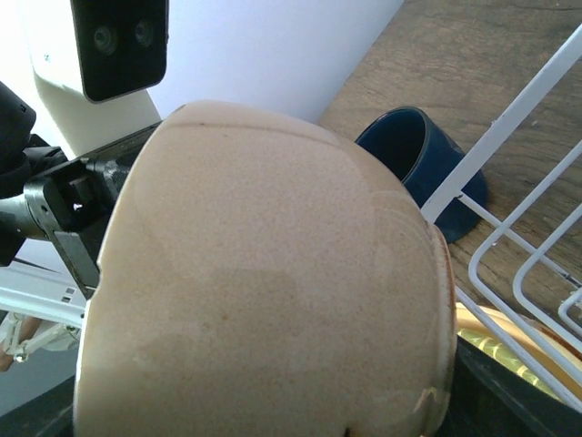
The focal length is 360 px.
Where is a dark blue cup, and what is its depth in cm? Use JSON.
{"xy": [405, 140], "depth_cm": 30.3}
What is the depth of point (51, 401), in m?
0.056
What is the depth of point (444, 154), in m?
0.244
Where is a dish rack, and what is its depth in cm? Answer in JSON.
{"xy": [489, 141], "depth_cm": 15.7}
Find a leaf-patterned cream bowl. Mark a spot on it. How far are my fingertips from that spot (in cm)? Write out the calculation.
Where the fingertips would meet: at (295, 346), depth ≈ 9.5 cm
Leaf-patterned cream bowl: at (274, 298), depth ≈ 5.7 cm
Ahead = object depth − fingertip depth = 5.7 − 9.5 = -3.8 cm
Right of the fingertips ≈ -0.4 cm
Down from the fingertips ≈ -2.2 cm
Straight-line distance = √(ahead² + right² + down²) = √((-3.8)² + (-0.4)² + (-2.2)²) = 4.4 cm
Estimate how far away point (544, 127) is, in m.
0.265
